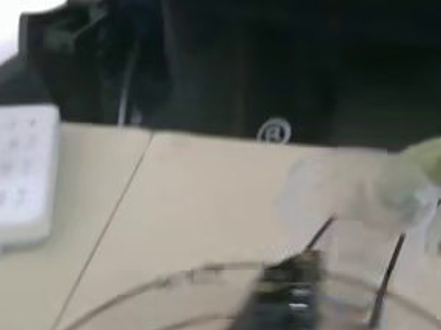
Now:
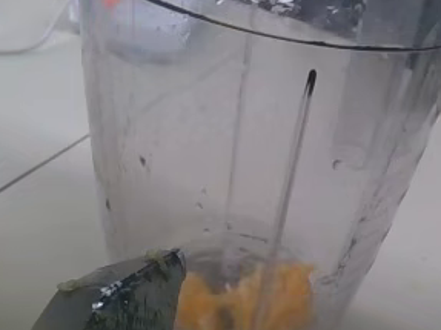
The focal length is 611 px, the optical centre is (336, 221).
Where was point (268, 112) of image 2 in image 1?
out of view
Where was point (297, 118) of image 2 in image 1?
out of view
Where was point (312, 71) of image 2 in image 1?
out of view
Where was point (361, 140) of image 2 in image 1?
out of view
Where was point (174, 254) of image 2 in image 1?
on the gripper
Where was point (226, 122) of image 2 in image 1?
out of view
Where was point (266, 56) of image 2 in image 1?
out of view
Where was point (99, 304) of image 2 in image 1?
on the gripper
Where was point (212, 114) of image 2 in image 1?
out of view
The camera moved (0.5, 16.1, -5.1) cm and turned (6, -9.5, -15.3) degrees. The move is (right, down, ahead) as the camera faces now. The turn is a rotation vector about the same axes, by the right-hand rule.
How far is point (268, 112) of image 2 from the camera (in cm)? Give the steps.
Same point in image 1: out of view, so can't triangulate
Depth by eye: about 16.4 cm
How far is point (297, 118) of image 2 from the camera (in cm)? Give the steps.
Same point in image 1: out of view, so can't triangulate
Depth by eye: about 16.6 cm
